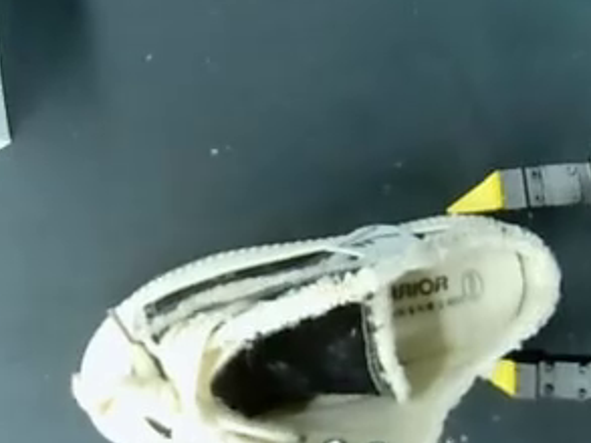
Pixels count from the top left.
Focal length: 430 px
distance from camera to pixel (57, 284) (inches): 9.7
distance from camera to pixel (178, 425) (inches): 6.4
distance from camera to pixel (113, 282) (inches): 9.7
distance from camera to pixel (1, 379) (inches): 9.7
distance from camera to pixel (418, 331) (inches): 8.6
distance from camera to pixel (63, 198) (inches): 9.8
